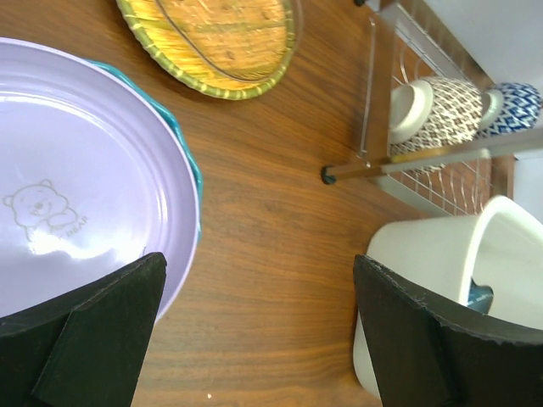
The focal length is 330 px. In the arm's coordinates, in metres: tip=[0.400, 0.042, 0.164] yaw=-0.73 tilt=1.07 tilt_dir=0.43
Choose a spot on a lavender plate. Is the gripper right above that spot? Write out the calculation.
Lavender plate: at (98, 191)
Where the gripper would land: (152, 249)
Offset right in the picture ≈ -0.044 m
Offset up in the picture ≈ 0.041 m
Picture right, in the arm's axes = (cos(yaw), sin(yaw)) = (cos(-0.73), sin(-0.73)) = (0.745, -0.667)
Picture up, in the arm's axes = (-sin(yaw), cos(yaw)) = (0.667, 0.745)
Move = offset right * picture right + offset up * picture up = -0.044 * (0.745, -0.667) + 0.041 * (0.667, 0.745) = (-0.005, 0.060) m
Target = tip + move = (0.400, 0.042) + (-0.005, 0.060) = (0.395, 0.102) m
Length of the move = sqrt((-0.005)^2 + 0.060^2) = 0.060 m
Lined up (within 0.02 m)? 0.060 >= 0.02, so no
